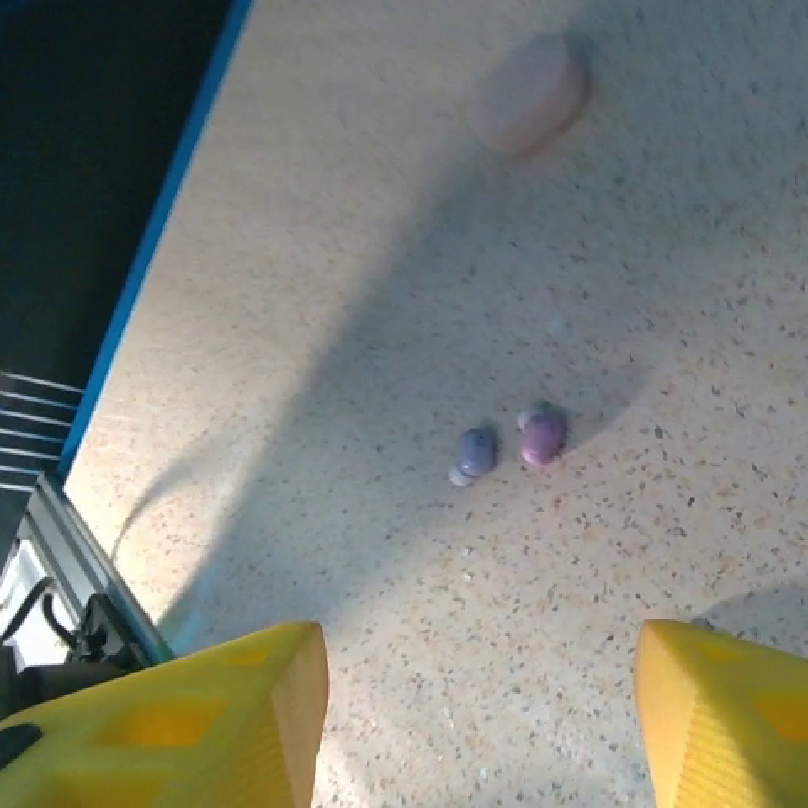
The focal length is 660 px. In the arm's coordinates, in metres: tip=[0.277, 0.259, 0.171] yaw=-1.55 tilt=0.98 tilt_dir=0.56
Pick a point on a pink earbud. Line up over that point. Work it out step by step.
Pink earbud: at (541, 436)
Going straight down, the gripper lands at: (782, 641)
Offset right in the picture ≈ -0.079 m
Offset up in the picture ≈ 0.082 m
Picture right, in the arm's axes = (cos(yaw), sin(yaw)) = (cos(-1.55), sin(-1.55)) = (0.021, -1.000)
Picture up, in the arm's axes = (-sin(yaw), cos(yaw)) = (1.000, 0.021)
Move = offset right × picture right + offset up × picture up = -0.079 × (0.021, -1.000) + 0.082 × (1.000, 0.021) = (0.080, 0.081) m
New position = tip + move = (0.277, 0.259) + (0.080, 0.081) = (0.357, 0.340) m
Length of the move = √(0.080² + 0.081²) = 0.114 m
Already lined up (within 0.02 m)? 0.114 ≥ 0.02, so no
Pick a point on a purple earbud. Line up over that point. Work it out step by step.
Purple earbud: at (477, 451)
Going straight down, the gripper lands at: (782, 641)
Offset right in the picture ≈ -0.113 m
Offset up in the picture ≈ 0.081 m
Picture right, in the arm's axes = (cos(yaw), sin(yaw)) = (cos(-1.55), sin(-1.55)) = (0.021, -1.000)
Picture up, in the arm's axes = (-sin(yaw), cos(yaw)) = (1.000, 0.021)
Move = offset right × picture right + offset up × picture up = -0.113 × (0.021, -1.000) + 0.081 × (1.000, 0.021) = (0.079, 0.115) m
New position = tip + move = (0.277, 0.259) + (0.079, 0.115) = (0.356, 0.374) m
Length of the move = √(0.079² + 0.115²) = 0.140 m
Already lined up (within 0.02 m)? 0.140 ≥ 0.02, so no
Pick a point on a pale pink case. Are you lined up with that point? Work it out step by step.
Pale pink case: at (529, 93)
Going straight down, the gripper lands at: (782, 641)
Offset right in the picture ≈ -0.066 m
Offset up in the picture ≈ 0.242 m
Picture right, in the arm's axes = (cos(yaw), sin(yaw)) = (cos(-1.55), sin(-1.55)) = (0.021, -1.000)
Picture up, in the arm's axes = (-sin(yaw), cos(yaw)) = (1.000, 0.021)
Move = offset right × picture right + offset up × picture up = -0.066 × (0.021, -1.000) + 0.242 × (1.000, 0.021) = (0.241, 0.071) m
New position = tip + move = (0.277, 0.259) + (0.241, 0.071) = (0.518, 0.330) m
Length of the move = √(0.241² + 0.071²) = 0.251 m
Lined up (within 0.02 m)? 0.251 ≥ 0.02, so no
